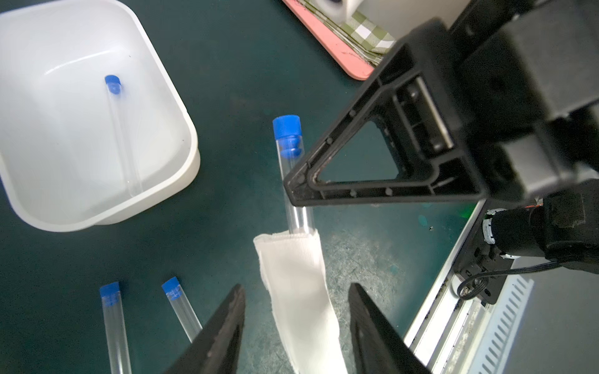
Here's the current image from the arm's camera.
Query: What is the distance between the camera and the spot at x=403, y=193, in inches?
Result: 3.4
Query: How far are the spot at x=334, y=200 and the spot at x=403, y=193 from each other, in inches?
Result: 1.2
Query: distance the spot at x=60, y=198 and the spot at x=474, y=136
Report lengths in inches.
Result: 14.2
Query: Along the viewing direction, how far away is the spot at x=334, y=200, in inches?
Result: 3.9
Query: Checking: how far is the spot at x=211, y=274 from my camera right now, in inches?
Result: 9.9
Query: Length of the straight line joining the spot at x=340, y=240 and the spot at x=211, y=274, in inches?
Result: 6.6
